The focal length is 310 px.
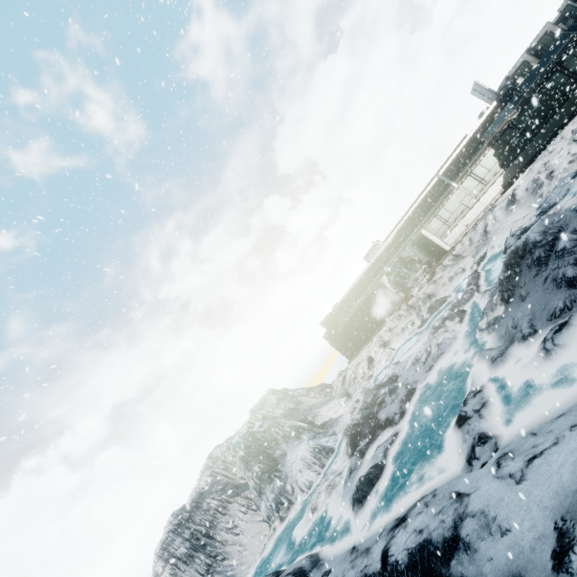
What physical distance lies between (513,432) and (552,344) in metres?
2.61

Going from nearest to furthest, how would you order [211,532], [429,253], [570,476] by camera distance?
[570,476], [211,532], [429,253]

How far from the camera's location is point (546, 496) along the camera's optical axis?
499 cm

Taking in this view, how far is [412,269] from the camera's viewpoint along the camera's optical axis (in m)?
33.0

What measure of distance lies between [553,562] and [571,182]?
17.3 m

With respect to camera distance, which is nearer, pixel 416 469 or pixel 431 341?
pixel 416 469

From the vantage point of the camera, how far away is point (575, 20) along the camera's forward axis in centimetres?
1957

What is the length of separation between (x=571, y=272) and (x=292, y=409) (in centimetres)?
2354

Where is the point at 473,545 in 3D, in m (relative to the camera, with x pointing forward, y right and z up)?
(5.53, 3.39, -4.72)

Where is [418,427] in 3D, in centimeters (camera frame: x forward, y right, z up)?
(1183, 508, -541)

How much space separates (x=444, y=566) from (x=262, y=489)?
17.2m

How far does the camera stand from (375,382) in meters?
21.5

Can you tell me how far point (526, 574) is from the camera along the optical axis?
4406 millimetres

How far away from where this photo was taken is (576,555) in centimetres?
395

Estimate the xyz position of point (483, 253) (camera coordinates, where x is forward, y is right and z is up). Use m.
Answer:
(19.40, 12.31, 2.20)

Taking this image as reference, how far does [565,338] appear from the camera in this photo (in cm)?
781

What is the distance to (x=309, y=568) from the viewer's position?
10.3 m

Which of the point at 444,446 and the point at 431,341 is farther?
the point at 431,341

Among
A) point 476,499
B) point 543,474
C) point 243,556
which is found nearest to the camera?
point 543,474

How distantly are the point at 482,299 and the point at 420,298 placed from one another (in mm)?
8562

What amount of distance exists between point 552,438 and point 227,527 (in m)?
20.6

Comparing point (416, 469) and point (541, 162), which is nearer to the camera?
point (416, 469)

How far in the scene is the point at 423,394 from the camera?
13.2 m
